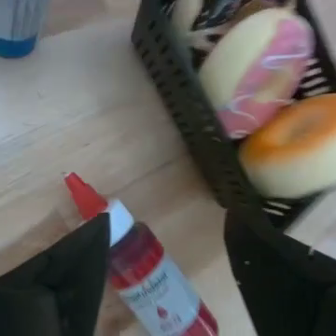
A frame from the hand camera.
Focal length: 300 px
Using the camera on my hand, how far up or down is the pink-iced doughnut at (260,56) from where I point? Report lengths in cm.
About 6 centimeters up.

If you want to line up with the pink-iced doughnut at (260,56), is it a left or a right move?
Right, that's it.

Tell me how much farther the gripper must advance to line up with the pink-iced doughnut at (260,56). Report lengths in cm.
Looks like 6 centimeters.

